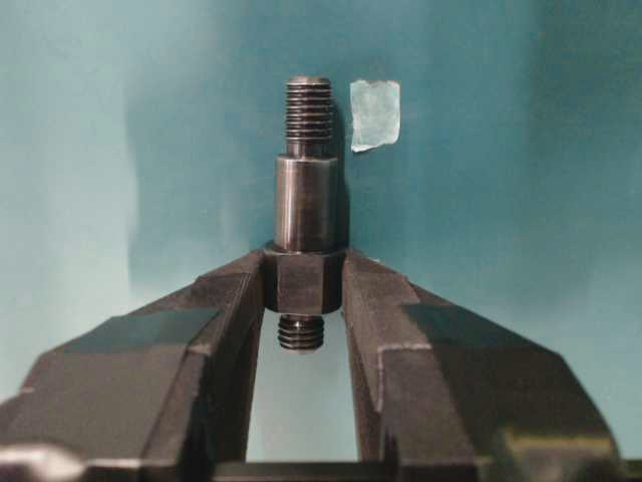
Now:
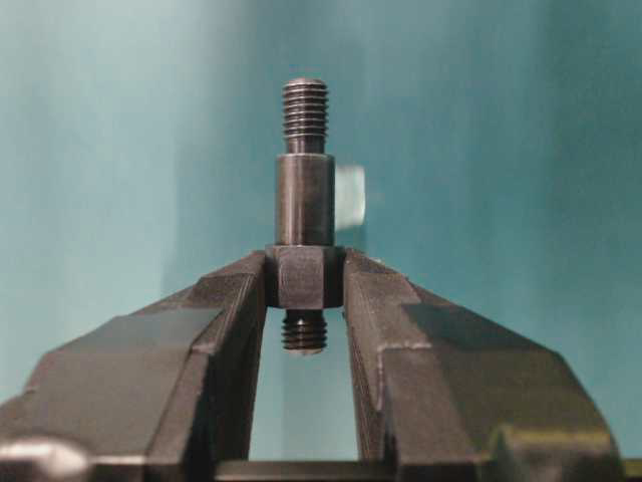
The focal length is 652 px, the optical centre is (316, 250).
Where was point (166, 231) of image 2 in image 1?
[155, 153]
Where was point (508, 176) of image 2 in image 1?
[579, 89]
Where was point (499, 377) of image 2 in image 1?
on the gripper
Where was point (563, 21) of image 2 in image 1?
out of view
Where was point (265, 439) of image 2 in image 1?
[278, 381]
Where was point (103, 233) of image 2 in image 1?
[80, 154]
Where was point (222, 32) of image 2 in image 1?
out of view
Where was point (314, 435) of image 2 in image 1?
[332, 377]
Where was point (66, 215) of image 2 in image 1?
[33, 132]
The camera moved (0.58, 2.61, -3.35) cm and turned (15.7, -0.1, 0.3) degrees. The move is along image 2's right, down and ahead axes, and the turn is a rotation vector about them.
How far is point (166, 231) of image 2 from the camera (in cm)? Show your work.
Same point in image 1: (155, 153)
Lens distortion: small
With the camera's turn undone = (155, 153) rotated by (-15.7, 0.1, -0.3) degrees = (157, 334)
Shift in y = 334 - 231 = 103 px
Pixels from centre = 334 - 250 = 84 px
Depth = (focal length · move down - pixels from centre · move ahead) / shift = (652 · 2.61 - 84 · (-3.35)) / 103 = (1701.72 - (-281.4)) / 103 = 1983.12 / 103 = 19.3 cm
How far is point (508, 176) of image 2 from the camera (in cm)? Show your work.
Same point in image 1: (579, 89)
Lens distortion: small
With the camera's turn undone = (579, 89) rotated by (-15.7, 0.1, -0.3) degrees = (572, 269)
Shift in y = 269 - 176 = 93 px
Pixels from centre = 269 - 250 = 19 px
Depth = (focal length · move down - pixels from centre · move ahead) / shift = (652 · 2.61 - 19 · (-3.35)) / 93 = (1701.72 - (-63.65)) / 93 = 1765.37 / 93 = 19.0 cm
